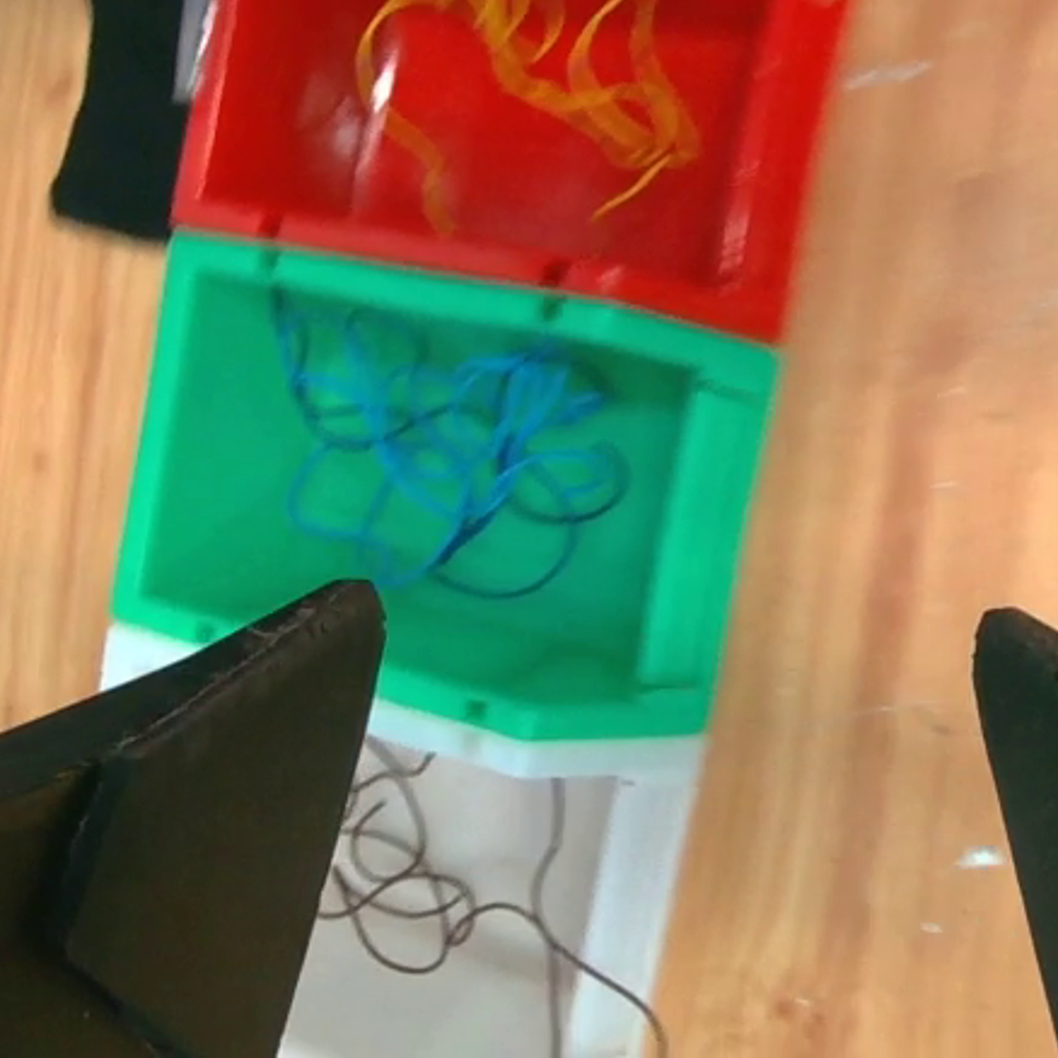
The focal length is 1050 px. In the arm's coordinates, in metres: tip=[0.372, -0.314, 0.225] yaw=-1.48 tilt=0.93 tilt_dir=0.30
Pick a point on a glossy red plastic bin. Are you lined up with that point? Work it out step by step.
Glossy red plastic bin: at (300, 177)
Spot straight below the gripper: (842, 563)
Error right in the image ≈ -0.173 m
Error up in the image ≈ 0.124 m
Image right, in the arm's axes = (cos(yaw), sin(yaw)) = (cos(-1.48), sin(-1.48)) = (0.091, -0.996)
Image up, in the arm's axes = (-sin(yaw), cos(yaw)) = (0.996, 0.091)
Move = error right * image right + error up * image up = -0.173 * (0.091, -0.996) + 0.124 * (0.996, 0.091) = (0.108, 0.184) m
New position = tip + move = (0.372, -0.314) + (0.108, 0.184) = (0.480, -0.130) m
Distance to move = sqrt(0.108^2 + 0.184^2) = 0.213 m
Lined up (within 0.02 m)? 0.213 >= 0.02, so no
